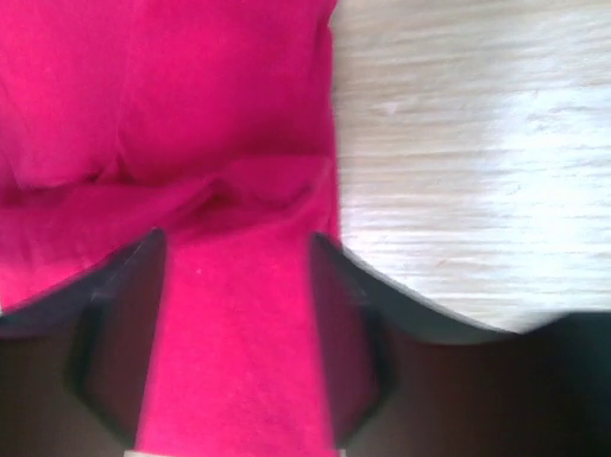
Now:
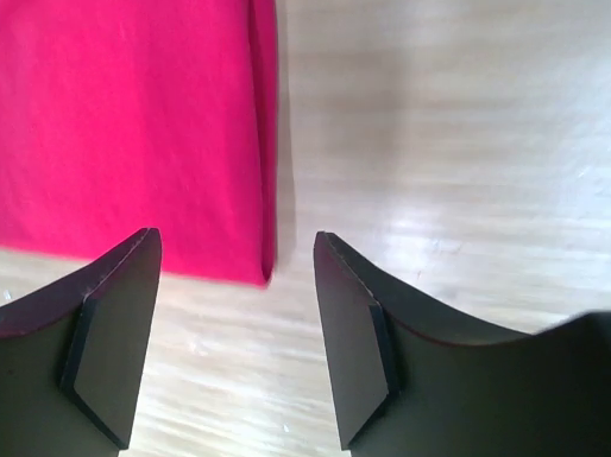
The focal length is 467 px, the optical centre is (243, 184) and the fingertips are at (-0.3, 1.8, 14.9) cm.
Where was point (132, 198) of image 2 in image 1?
[209, 407]
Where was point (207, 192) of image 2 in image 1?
[283, 408]
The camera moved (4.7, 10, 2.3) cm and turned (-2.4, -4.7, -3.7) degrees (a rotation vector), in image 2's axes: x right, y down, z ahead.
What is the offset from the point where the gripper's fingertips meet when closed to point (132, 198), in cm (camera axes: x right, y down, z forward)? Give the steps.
In image 1: (209, 407)
Lens distortion: small
With the camera's turn undone = (209, 407) rotated by (2.4, 4.7, 3.7) degrees = (234, 381)
Parallax in y = 381 − 198 = 183 px
Pixels from centre = 381 − 184 = 197 px
Depth = (focal length × move down − pixels from centre × move ahead) / parallax = (467 × 10 − 197 × 2.3) / 183 = (4670 − 453.1) / 183 = 4216.9 / 183 = 23.0 cm
Right of the camera = (x − centre x) × depth / focal length = (132 − 243) × 23.0 / 467 = -5.5 cm
Down from the camera = (y − centre y) × depth / focal length = (198 − 184) × 23.0 / 467 = 0.7 cm
Offset = (right, down, depth) − fingertips = (-5.5, 0.7, 23.0) − (-0.3, 1.8, 14.9) = (-5.2, -1.1, 8.1) cm
Between the fingers? no
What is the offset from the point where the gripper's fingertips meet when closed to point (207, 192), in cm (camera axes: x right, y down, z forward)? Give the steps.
In image 1: (283, 408)
Lens distortion: small
With the camera's turn undone = (283, 408) rotated by (2.4, 4.7, 3.7) degrees = (307, 390)
Parallax in y = 390 − 192 = 198 px
Pixels from centre = 390 − 184 = 206 px
Depth = (focal length × move down − pixels from centre × move ahead) / parallax = (467 × 10 − 206 × 2.3) / 198 = (4670 − 473.8) / 198 = 4196.2 / 198 = 21.2 cm
Right of the camera = (x − centre x) × depth / focal length = (207 − 243) × 21.2 / 467 = -1.6 cm
Down from the camera = (y − centre y) × depth / focal length = (192 − 184) × 21.2 / 467 = 0.4 cm
Offset = (right, down, depth) − fingertips = (-1.6, 0.4, 21.2) − (-0.3, 1.8, 14.9) = (-1.3, -1.4, 6.3) cm
Between the fingers? no
